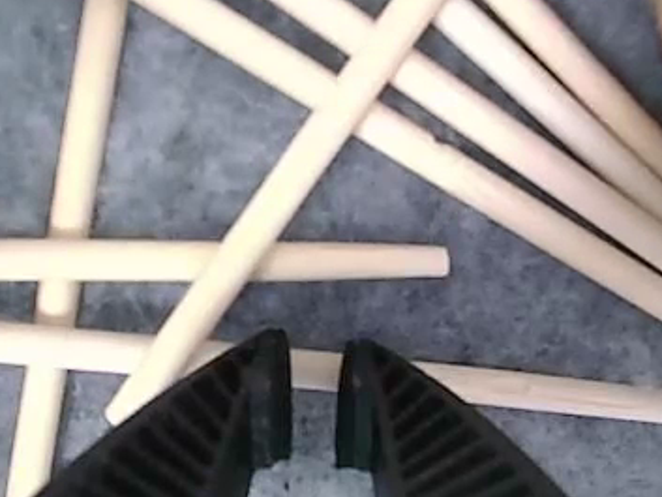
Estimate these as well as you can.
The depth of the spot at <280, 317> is 5.1 in.
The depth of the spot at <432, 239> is 5.0 in.
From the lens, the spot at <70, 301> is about 4.8 in away.
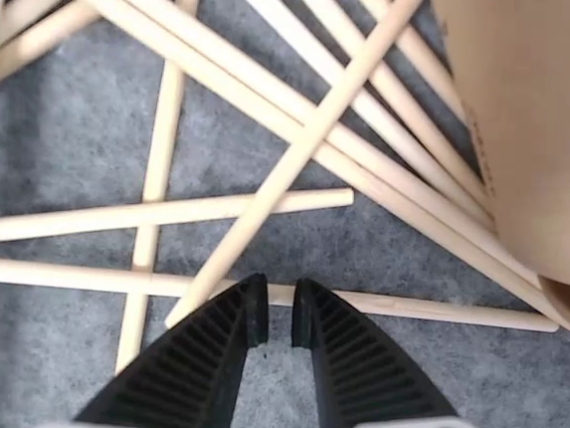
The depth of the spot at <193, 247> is 4.9 in.
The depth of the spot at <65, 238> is 4.8 in.
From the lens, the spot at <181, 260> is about 4.9 in away.
